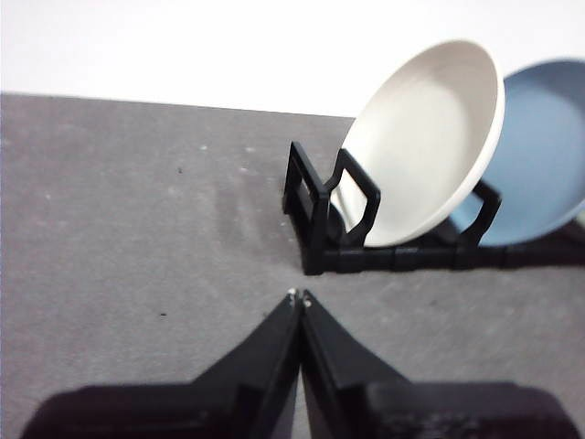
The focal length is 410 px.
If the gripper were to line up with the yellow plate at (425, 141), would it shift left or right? right
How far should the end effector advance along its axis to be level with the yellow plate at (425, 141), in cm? approximately 28.6cm
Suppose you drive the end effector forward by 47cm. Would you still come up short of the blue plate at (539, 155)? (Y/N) N
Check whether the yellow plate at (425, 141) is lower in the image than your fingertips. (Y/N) N
